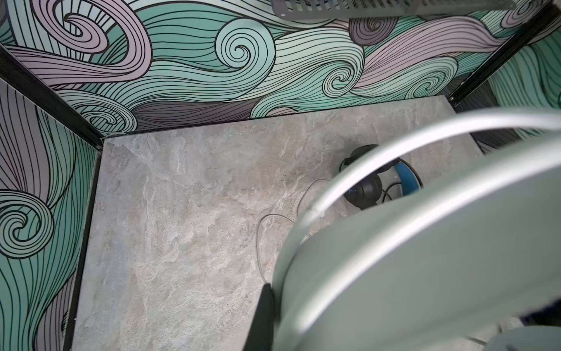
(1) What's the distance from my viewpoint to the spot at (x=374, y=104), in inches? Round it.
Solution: 26
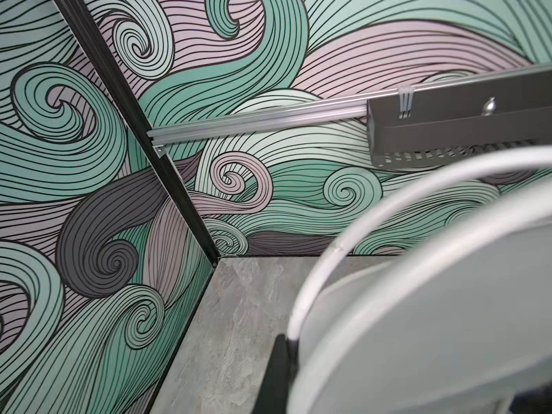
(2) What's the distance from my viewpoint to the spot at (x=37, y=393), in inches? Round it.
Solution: 15
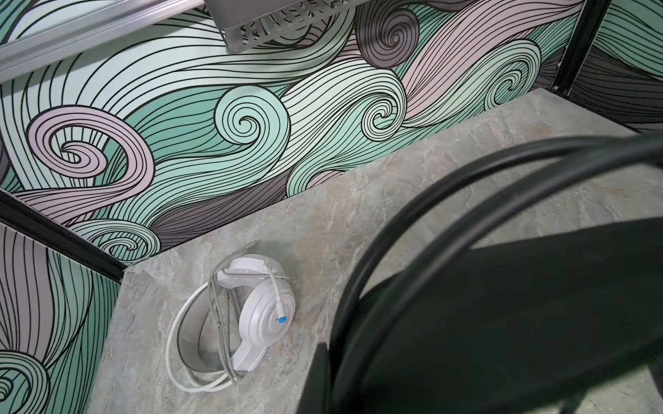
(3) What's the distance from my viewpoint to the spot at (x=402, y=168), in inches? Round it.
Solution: 23
